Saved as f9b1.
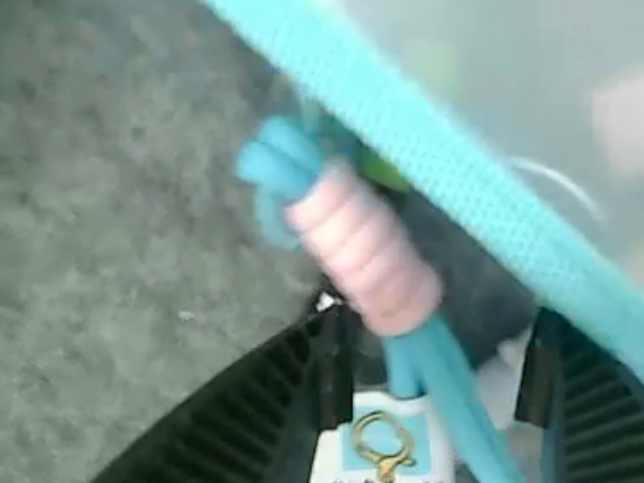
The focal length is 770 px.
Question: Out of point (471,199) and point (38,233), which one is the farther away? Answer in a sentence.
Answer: Between point (471,199) and point (38,233), the more distant from the lens is point (38,233).

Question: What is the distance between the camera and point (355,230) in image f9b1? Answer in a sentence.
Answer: Point (355,230) in image f9b1 sits 0.127 meters from the camera.

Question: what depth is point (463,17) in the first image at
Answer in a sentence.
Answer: The distance between the lens and point (463,17) in the first image is 0.133 meters.

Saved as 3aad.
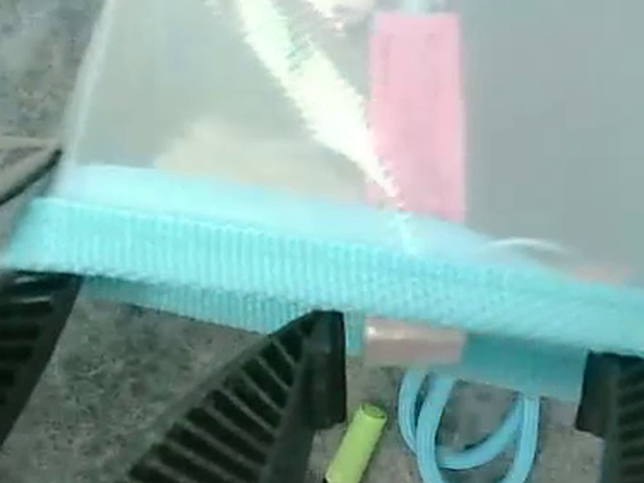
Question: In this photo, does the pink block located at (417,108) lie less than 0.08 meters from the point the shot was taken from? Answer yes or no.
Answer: No

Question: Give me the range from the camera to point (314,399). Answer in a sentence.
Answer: In this image, the depth of point (314,399) is roughly 0.114 meters.

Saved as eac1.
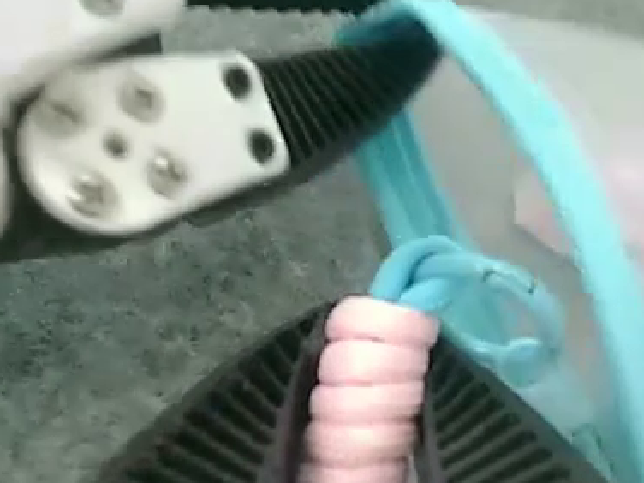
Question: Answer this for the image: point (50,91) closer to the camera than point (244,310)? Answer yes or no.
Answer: Yes

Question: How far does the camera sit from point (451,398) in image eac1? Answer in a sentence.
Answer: From where the picture was taken, point (451,398) in image eac1 is about 0.111 meters away.

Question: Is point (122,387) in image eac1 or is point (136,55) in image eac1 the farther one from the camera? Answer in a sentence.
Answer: Of point (122,387) in image eac1 and point (136,55) in image eac1, the camera is farther from point (122,387) in image eac1.

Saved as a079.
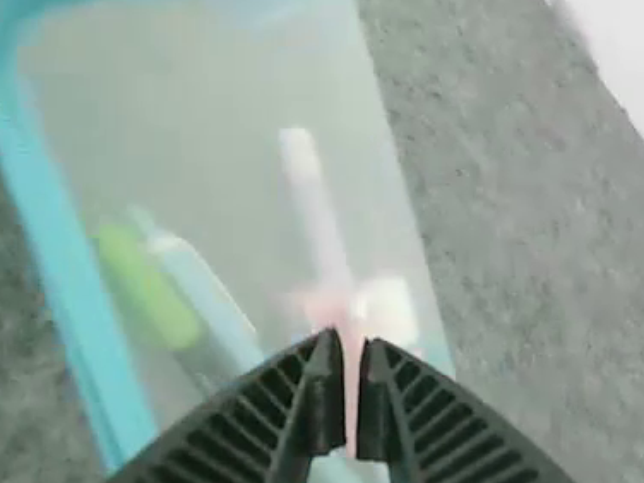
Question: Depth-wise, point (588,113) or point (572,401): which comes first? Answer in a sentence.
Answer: Point (588,113) and point (572,401) differ in depth, and the closer of them is point (572,401).

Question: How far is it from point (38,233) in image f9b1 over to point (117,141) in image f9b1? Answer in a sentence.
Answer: The vector from point (38,233) in image f9b1 to point (117,141) in image f9b1 has a length of 0.026 meters.

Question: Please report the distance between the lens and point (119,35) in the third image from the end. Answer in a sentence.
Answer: Point (119,35) in the third image from the end has a depth from the camera of 0.171 meters.

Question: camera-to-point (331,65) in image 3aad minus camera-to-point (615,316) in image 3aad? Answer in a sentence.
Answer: Relative to point (615,316) in image 3aad, point (331,65) in image 3aad is further back by 0.051 meters.

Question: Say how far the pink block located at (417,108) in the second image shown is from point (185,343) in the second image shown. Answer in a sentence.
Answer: Taking depth into account, the pink block located at (417,108) in the second image shown and point (185,343) in the second image shown are 0.112 meters apart.

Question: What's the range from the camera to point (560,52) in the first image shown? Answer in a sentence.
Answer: Point (560,52) in the first image shown sits 0.133 meters from the camera.

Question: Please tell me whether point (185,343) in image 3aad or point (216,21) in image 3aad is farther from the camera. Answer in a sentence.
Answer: Between point (185,343) in image 3aad and point (216,21) in image 3aad, the object deeper in the scene is point (185,343) in image 3aad.

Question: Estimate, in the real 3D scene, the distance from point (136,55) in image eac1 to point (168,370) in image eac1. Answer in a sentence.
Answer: A string stretched from point (136,55) in image eac1 to point (168,370) in image eac1 would measure 0.158 meters.

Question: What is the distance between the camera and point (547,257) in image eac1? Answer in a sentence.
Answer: The estimated depth of point (547,257) in image eac1 from the camera is 0.256 meters.

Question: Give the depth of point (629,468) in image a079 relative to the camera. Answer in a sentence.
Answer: The depth of point (629,468) in image a079 is 0.352 meters.

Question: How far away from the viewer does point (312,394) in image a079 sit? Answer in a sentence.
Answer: Point (312,394) in image a079 appears at a camera distance of 0.120 meters.

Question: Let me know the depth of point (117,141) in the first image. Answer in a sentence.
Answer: Relative to the camera, point (117,141) in the first image sits at a depth of 0.150 meters.

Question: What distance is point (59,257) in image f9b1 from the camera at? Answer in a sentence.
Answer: The distance between the lens and point (59,257) in image f9b1 is 0.161 meters.

